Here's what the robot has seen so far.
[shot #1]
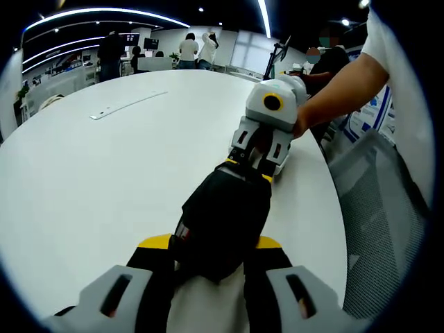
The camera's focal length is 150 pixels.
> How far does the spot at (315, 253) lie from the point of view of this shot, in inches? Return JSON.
{"value_in": 5.3}
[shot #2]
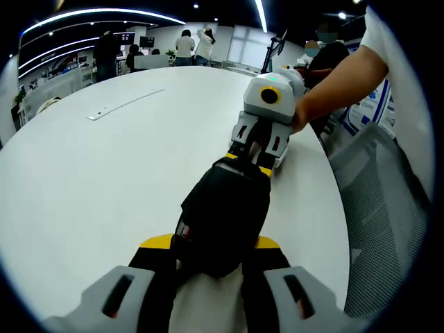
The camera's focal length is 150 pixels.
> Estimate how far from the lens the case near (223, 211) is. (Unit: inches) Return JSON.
{"value_in": 2.8}
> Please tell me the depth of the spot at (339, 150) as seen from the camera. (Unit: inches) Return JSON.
{"value_in": 11.8}
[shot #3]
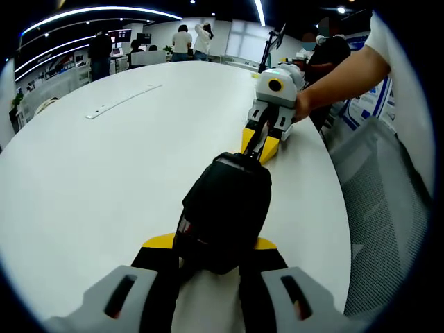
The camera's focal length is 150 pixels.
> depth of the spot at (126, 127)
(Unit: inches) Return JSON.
{"value_in": 9.1}
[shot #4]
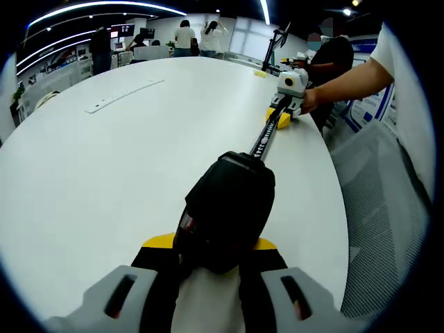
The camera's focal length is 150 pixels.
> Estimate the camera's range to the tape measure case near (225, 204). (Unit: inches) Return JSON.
{"value_in": 2.7}
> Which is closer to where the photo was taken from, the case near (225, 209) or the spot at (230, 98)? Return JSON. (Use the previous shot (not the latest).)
{"value": "case near (225, 209)"}
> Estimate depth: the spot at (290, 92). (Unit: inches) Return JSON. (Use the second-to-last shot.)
{"value_in": 8.0}
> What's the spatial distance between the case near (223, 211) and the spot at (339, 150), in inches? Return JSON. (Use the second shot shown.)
{"value_in": 16.5}
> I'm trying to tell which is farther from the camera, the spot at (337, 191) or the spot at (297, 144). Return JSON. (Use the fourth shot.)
{"value": "spot at (297, 144)"}
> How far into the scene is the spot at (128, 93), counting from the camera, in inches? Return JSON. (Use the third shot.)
{"value_in": 14.4}
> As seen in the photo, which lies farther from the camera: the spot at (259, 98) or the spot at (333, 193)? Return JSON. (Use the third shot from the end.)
{"value": "spot at (333, 193)"}
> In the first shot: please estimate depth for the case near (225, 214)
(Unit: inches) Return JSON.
{"value_in": 2.8}
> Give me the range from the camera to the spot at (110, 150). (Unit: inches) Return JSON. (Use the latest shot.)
{"value_in": 6.9}
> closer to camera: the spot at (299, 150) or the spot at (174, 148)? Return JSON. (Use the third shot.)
{"value": "spot at (174, 148)"}
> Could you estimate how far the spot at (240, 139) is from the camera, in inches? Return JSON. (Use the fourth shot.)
{"value_in": 9.9}
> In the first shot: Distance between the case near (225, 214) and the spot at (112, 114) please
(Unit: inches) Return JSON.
{"value_in": 15.0}
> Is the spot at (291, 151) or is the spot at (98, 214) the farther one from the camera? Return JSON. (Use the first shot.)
{"value": "spot at (291, 151)"}
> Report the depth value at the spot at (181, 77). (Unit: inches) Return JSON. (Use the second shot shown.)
{"value_in": 27.1}
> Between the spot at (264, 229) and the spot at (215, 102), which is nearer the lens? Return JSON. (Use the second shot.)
{"value": "spot at (264, 229)"}
